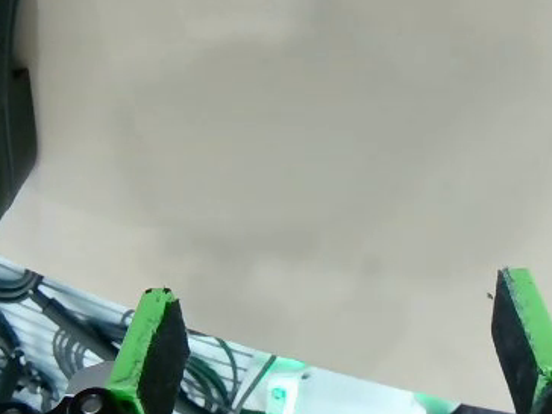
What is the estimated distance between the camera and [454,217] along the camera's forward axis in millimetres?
263

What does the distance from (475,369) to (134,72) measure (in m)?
0.273

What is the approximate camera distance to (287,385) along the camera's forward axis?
1.890 feet

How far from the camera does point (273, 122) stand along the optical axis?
0.811ft

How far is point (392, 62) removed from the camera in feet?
0.720

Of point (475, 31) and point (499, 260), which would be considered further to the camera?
point (499, 260)

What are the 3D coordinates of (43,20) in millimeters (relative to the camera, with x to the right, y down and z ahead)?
(-112, -86, 235)

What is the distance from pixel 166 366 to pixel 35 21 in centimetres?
19.1

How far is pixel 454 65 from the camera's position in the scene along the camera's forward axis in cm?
21.5

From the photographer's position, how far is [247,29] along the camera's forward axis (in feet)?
0.728

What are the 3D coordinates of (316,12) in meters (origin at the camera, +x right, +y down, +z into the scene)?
(0.015, -0.078, 0.212)

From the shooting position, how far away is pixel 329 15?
0.695ft

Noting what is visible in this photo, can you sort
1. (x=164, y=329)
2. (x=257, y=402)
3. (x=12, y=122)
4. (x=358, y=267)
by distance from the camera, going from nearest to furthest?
(x=164, y=329)
(x=12, y=122)
(x=358, y=267)
(x=257, y=402)

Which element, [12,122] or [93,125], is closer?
[12,122]

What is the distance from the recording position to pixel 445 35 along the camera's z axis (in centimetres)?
20.8

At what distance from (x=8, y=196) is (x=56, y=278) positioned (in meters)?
0.108

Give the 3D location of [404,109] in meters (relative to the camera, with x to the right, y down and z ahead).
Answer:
(0.056, -0.042, 0.232)

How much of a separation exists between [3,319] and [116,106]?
0.524 metres

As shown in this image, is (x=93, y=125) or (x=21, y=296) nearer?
(x=93, y=125)

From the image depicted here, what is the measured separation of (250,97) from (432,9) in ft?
0.290

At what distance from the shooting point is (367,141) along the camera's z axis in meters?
0.245

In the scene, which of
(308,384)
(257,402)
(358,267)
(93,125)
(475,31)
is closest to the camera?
(475,31)

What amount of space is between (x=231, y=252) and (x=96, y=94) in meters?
0.112
